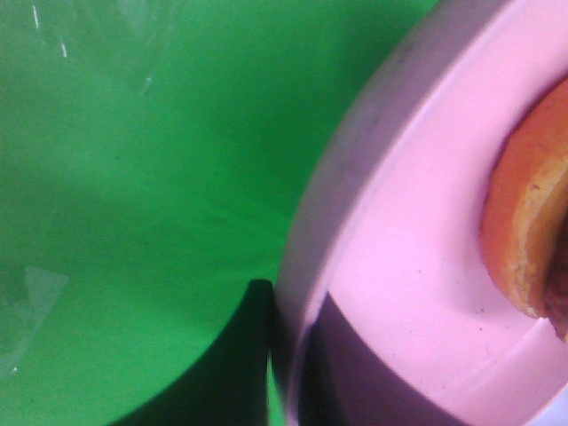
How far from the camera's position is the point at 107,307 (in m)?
0.186

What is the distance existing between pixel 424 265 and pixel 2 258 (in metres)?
0.143

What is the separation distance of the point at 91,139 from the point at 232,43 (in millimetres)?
61

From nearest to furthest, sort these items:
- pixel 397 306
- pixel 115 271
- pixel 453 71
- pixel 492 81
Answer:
pixel 453 71 → pixel 492 81 → pixel 397 306 → pixel 115 271

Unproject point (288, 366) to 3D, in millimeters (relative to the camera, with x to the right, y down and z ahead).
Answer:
(1, 37, 96)

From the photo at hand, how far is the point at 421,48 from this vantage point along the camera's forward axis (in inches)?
3.18

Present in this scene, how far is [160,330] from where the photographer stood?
8.06 inches

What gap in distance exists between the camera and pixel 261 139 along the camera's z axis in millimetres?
192

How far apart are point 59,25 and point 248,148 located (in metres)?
0.083

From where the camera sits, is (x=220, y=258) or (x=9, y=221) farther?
(x=220, y=258)

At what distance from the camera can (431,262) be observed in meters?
0.145

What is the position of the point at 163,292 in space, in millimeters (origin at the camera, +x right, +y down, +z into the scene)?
(-54, 43, 199)

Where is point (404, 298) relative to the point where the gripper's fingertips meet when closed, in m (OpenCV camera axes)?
(0.039, 0.002, 0.024)

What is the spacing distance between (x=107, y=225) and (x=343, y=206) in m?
0.119

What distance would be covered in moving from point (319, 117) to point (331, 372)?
0.145 metres

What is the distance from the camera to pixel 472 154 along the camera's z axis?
0.435 feet

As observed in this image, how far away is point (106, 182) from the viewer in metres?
0.164

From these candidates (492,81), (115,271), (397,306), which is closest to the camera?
(492,81)

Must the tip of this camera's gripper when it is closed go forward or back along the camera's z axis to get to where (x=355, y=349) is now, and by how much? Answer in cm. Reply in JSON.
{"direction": "back", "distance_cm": 3.6}

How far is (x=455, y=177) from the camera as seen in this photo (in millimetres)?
134

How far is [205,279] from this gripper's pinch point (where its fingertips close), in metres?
0.097

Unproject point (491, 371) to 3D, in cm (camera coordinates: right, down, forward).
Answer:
(8.3, 7.1, 18.1)

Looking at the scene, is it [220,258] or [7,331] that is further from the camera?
[220,258]

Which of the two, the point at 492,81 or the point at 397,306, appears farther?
the point at 397,306

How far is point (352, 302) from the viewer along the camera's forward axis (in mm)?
131

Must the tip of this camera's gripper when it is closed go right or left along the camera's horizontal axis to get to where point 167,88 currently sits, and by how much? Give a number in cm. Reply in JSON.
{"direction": "left", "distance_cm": 4.3}

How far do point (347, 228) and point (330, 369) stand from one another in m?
0.025
